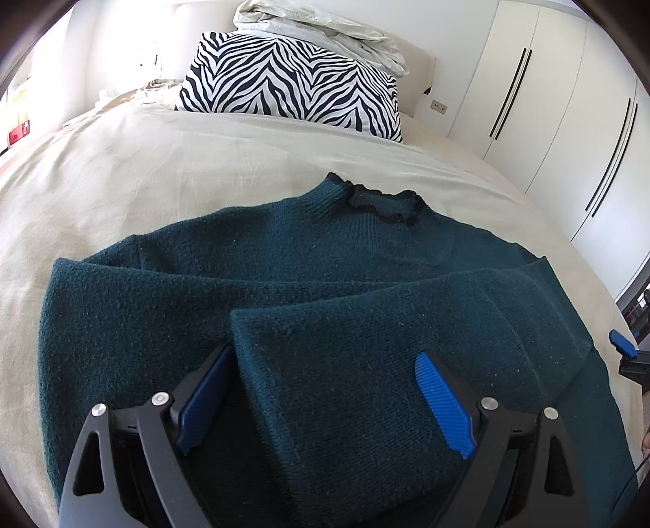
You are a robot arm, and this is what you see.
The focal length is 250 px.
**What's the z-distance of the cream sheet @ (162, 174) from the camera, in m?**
Its depth is about 0.18 meters.

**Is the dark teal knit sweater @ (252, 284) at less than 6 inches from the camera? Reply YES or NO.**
YES.

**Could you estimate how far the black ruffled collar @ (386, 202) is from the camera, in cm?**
It's roughly 22 centimeters from the lens.

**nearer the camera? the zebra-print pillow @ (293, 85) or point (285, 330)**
The closer one is point (285, 330).

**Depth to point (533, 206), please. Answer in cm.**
66 centimeters from the camera.

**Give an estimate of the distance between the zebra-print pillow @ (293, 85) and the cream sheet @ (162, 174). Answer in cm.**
Best guess: 47 centimeters.

